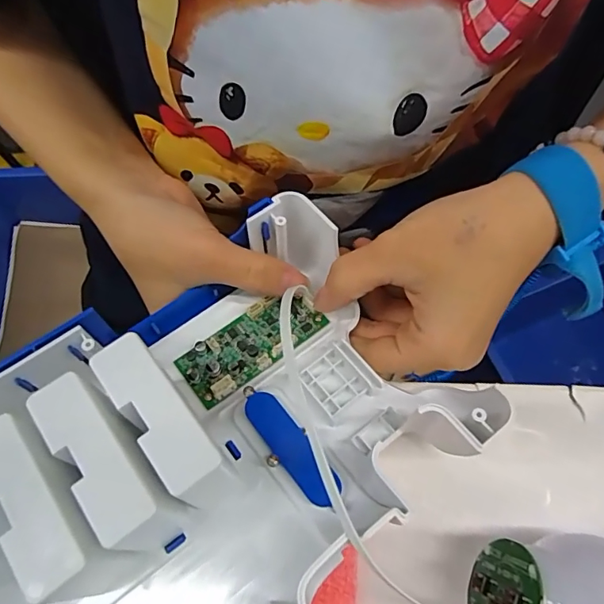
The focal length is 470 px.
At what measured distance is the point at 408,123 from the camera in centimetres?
21.0

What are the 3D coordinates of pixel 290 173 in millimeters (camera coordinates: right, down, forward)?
(-6, -61, 230)

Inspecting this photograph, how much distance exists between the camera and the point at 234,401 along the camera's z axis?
8.12 inches

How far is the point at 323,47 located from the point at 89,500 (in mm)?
178

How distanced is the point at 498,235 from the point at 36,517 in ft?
0.612

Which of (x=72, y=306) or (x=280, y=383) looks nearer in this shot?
(x=280, y=383)

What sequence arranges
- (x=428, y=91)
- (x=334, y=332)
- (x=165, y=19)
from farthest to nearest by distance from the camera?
(x=334, y=332) → (x=428, y=91) → (x=165, y=19)

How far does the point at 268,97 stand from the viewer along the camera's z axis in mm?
191

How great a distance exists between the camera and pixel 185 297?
22.5 cm

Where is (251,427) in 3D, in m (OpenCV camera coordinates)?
(-0.022, 0.054, 0.194)

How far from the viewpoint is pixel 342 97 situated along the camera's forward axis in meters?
0.196

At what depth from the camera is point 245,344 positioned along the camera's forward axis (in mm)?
221

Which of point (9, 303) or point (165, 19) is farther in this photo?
point (9, 303)

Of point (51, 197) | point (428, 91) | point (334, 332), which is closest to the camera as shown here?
point (428, 91)

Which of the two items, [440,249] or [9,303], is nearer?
[440,249]

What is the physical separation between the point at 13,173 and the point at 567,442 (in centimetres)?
109.4

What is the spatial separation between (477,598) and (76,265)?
1102 millimetres

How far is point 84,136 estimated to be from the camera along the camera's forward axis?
8.61 inches

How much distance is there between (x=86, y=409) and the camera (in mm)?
150

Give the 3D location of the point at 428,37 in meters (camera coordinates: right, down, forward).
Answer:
(0.047, -0.099, 0.185)

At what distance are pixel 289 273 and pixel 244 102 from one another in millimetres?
74

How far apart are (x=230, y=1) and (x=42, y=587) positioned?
0.191m

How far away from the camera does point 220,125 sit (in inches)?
8.05
